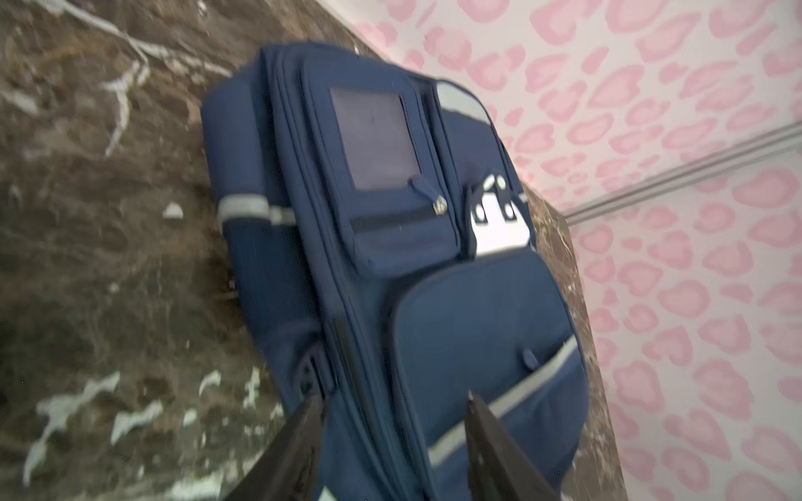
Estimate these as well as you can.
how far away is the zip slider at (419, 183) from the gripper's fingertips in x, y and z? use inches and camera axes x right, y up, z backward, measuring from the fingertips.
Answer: (0.9, 4.0, -5.3)
